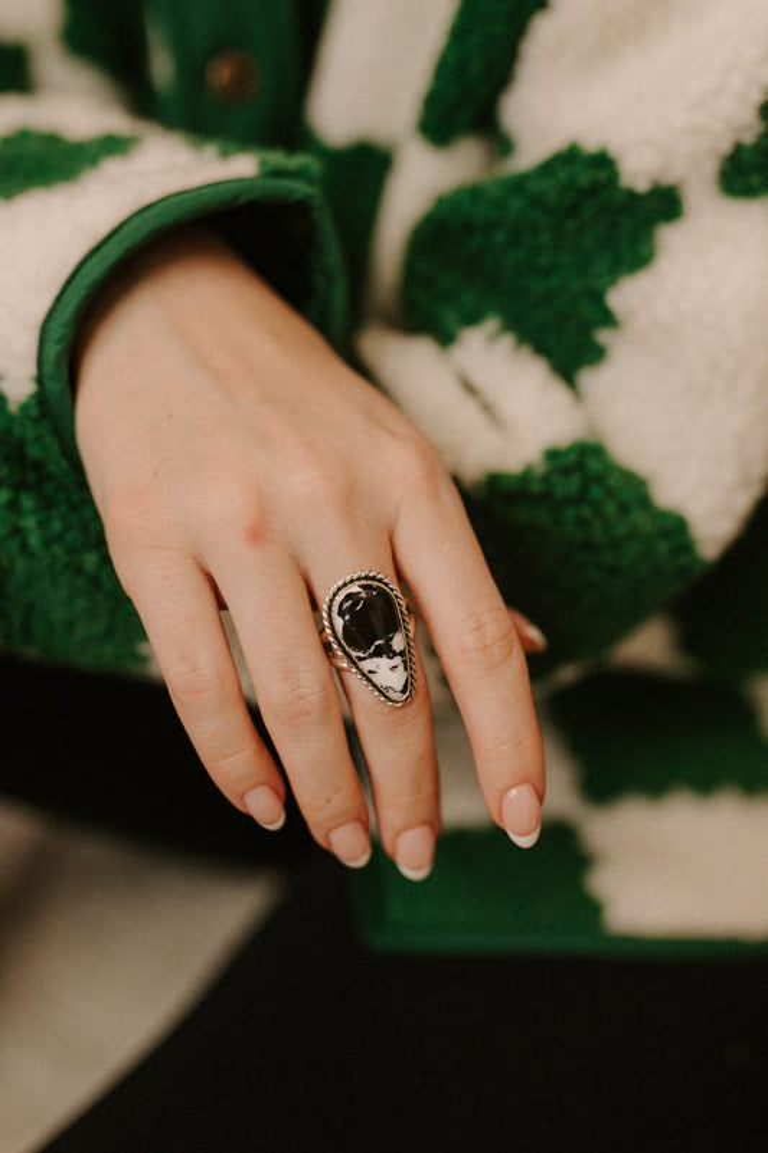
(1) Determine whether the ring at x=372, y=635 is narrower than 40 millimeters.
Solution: Yes
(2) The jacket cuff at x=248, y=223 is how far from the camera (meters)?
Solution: Roughly 0.315 meters from the viewpoint.
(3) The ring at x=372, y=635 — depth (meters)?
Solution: Approximately 0.261 meters.
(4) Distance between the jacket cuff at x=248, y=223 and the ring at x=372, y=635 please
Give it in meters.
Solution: My estimate is 0.130 meters.
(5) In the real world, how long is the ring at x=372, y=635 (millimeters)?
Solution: Somewhere around 33 millimeters.
